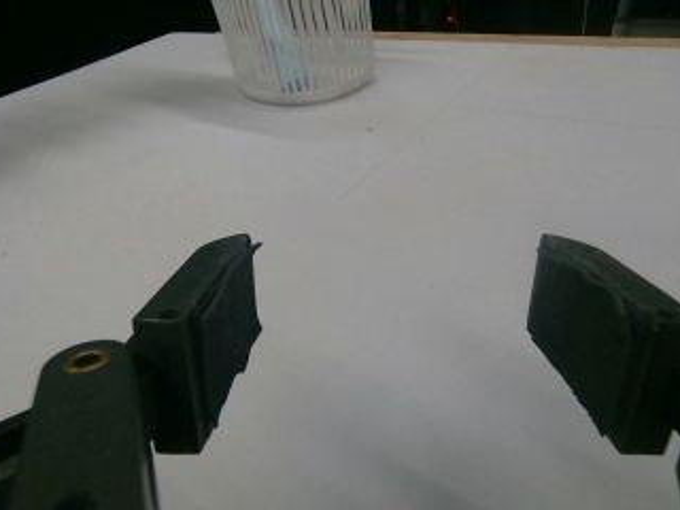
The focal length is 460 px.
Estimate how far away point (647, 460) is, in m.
0.127
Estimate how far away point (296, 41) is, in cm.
33.2
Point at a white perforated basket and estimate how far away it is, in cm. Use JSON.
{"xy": [298, 41], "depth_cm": 33.2}
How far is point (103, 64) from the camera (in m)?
0.578
